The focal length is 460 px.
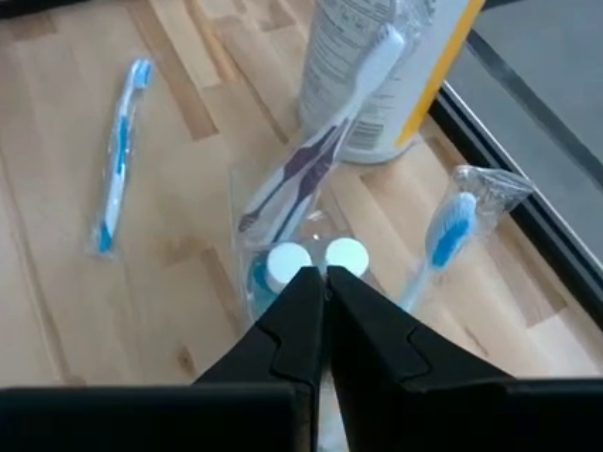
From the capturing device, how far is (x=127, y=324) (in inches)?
11.88

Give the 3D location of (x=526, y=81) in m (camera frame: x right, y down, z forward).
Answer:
(0.831, -0.537, 1.706)

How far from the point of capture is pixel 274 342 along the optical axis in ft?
0.23

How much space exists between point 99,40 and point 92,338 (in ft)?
0.92

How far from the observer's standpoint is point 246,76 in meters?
0.42

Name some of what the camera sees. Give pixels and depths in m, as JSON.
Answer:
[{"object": "holder", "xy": [304, 250], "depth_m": 0.236}]

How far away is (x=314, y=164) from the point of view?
0.26 m

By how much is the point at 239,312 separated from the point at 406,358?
258 millimetres

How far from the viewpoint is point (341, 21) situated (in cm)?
28.2

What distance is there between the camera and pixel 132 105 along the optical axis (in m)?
0.38

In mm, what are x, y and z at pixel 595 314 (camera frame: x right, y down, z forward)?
(214, 64, 341)

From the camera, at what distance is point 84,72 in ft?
1.30

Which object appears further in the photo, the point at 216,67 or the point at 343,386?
the point at 216,67

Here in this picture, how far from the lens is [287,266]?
23.2cm

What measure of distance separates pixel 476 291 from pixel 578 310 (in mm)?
78

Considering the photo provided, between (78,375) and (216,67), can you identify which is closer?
(78,375)

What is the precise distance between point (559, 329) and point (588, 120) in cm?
162.4
